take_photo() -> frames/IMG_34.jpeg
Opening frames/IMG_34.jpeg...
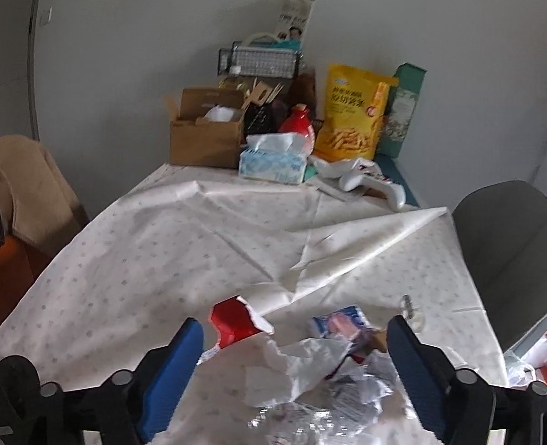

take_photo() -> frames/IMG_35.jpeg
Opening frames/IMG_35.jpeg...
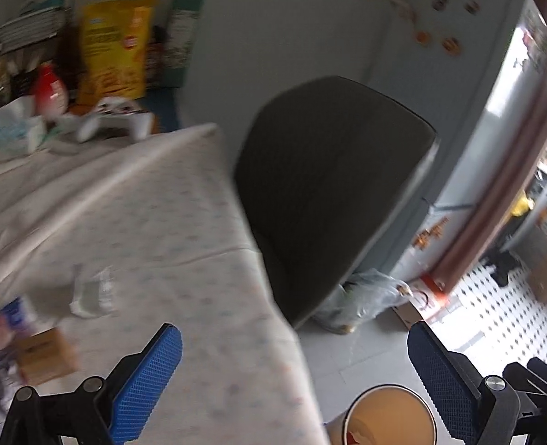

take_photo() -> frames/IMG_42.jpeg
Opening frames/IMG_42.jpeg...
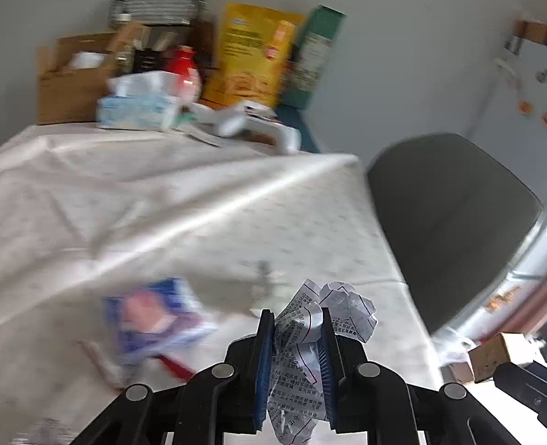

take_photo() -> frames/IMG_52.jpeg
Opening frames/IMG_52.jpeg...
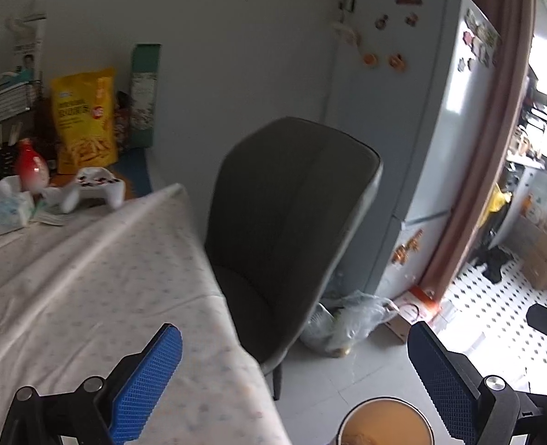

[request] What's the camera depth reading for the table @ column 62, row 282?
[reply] 32.0 cm.
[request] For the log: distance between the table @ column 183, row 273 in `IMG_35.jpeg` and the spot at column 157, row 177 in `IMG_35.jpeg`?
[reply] 18.3 cm.
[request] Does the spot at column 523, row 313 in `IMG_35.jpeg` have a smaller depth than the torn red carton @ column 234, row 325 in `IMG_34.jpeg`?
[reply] No.
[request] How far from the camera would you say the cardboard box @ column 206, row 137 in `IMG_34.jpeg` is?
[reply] 60.7 cm.
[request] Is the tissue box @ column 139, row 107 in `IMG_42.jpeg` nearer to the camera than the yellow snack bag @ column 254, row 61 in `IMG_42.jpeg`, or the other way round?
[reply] The tissue box.
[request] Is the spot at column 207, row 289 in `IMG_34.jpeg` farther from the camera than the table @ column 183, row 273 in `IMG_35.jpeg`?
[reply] Yes.
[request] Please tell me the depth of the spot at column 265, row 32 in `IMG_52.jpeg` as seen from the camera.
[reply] 88.8 cm.
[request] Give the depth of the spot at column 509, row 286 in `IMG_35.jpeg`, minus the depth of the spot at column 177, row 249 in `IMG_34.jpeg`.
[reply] 119.4 cm.
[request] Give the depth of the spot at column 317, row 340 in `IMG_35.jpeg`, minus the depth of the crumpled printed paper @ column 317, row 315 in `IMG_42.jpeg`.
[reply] 90.9 cm.
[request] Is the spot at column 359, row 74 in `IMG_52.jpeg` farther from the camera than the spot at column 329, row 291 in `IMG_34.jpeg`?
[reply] Yes.
